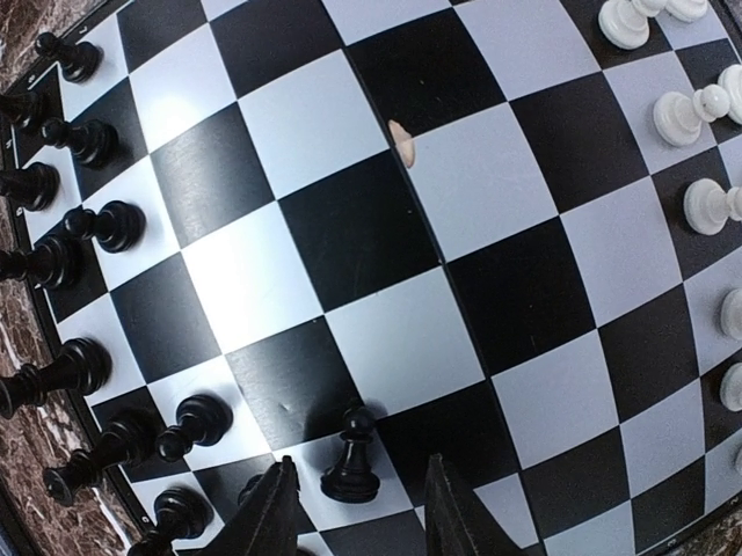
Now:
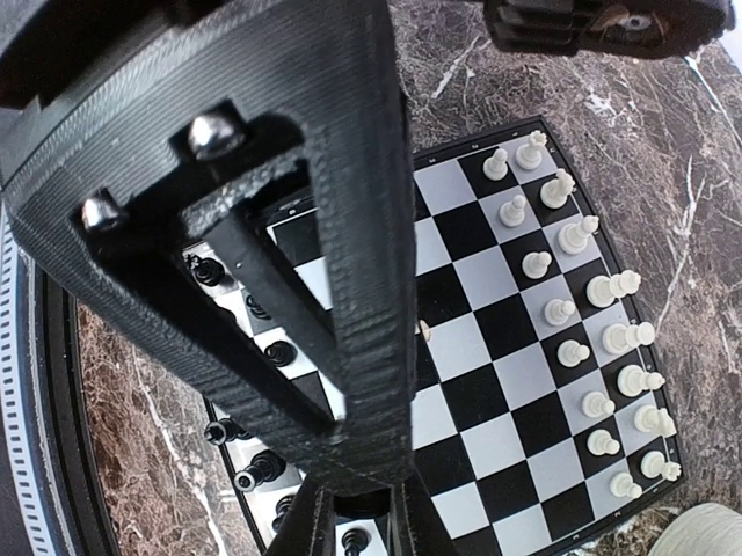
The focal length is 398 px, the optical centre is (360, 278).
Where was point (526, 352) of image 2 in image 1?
[630, 197]
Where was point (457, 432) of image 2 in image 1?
[484, 377]
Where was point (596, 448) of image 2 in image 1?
[736, 401]
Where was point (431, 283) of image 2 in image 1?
[410, 45]
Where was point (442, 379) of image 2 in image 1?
[448, 255]
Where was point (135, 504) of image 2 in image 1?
[24, 477]
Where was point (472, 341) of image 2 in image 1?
[513, 166]
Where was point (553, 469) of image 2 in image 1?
[662, 440]
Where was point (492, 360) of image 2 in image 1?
[559, 212]
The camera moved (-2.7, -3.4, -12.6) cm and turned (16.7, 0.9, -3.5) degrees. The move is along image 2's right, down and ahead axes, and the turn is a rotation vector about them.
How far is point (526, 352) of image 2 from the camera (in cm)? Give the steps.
In image 1: (630, 197)
Lens distortion: too large to triangulate
Estimated depth: about 21.6 cm
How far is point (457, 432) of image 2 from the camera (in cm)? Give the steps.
In image 1: (484, 377)
Lens distortion: too large to triangulate
Estimated depth: about 21.1 cm
